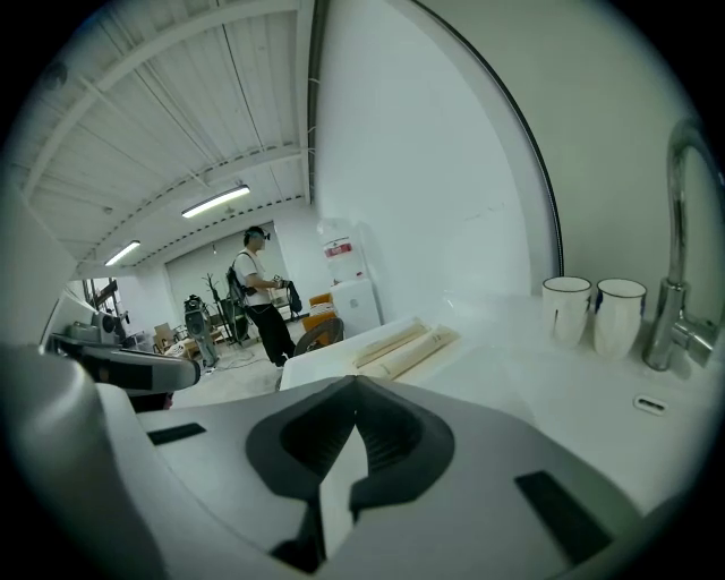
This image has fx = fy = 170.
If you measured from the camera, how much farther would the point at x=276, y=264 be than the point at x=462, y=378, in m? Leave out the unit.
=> 3.37
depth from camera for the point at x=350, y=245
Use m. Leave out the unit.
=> 1.19
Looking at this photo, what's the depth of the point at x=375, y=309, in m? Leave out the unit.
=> 1.25
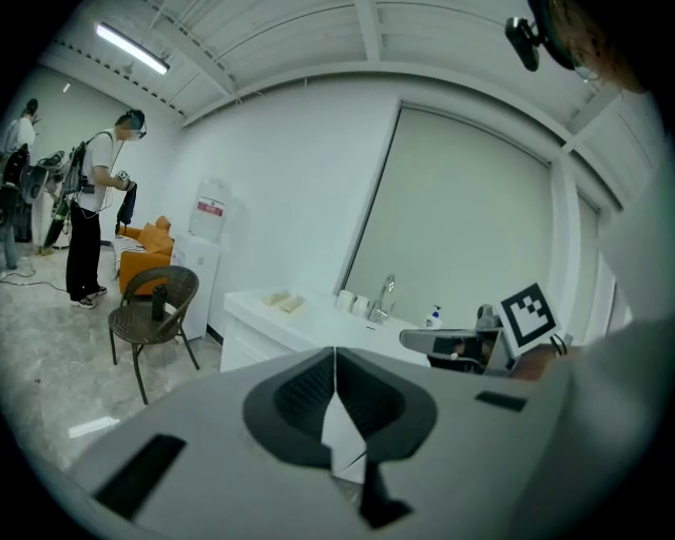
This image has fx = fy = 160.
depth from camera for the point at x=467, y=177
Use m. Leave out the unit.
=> 0.88
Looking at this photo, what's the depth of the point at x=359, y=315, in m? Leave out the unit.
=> 0.79
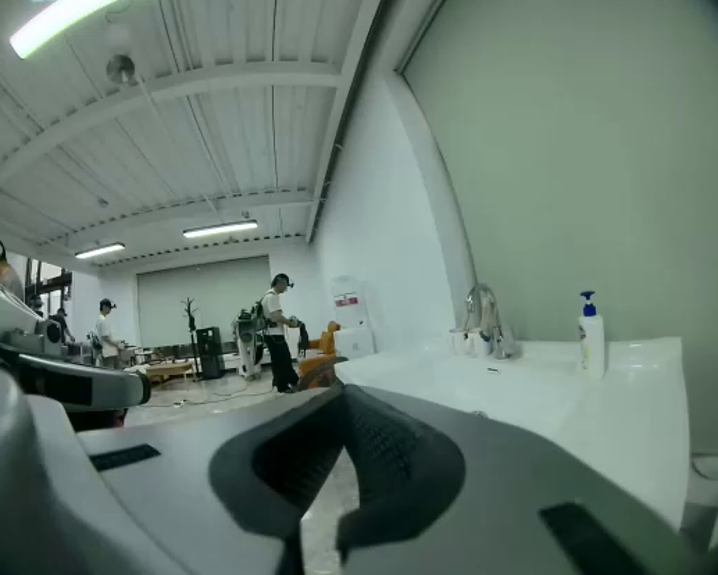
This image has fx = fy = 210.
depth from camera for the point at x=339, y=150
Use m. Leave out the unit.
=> 2.09
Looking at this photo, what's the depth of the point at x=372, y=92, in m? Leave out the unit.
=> 1.20
